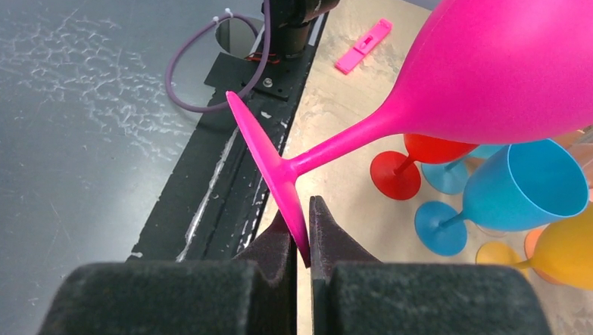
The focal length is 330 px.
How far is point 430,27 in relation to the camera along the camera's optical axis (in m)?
0.12

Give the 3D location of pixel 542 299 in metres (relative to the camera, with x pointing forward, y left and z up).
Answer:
(0.402, -0.313, -0.169)

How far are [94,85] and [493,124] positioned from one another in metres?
0.45

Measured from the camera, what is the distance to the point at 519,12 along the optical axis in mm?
99

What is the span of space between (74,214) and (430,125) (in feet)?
1.18

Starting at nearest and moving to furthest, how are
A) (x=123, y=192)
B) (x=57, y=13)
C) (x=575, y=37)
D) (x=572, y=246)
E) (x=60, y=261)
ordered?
(x=575, y=37) < (x=572, y=246) < (x=60, y=261) < (x=123, y=192) < (x=57, y=13)

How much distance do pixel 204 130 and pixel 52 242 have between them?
0.637 feet

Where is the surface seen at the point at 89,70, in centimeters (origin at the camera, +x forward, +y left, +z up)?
(42.8, 26.5, 12.4)

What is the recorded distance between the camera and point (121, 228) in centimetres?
34.5

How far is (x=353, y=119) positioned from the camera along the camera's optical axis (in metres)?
0.48

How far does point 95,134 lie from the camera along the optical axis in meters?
0.39

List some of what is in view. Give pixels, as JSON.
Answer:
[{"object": "glass", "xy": [511, 57]}]

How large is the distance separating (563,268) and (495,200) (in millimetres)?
99

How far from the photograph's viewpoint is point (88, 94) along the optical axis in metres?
0.41

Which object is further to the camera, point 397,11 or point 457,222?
point 397,11

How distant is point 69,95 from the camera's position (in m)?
0.41

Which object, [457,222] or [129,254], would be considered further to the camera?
[457,222]

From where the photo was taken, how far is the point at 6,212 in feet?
1.09
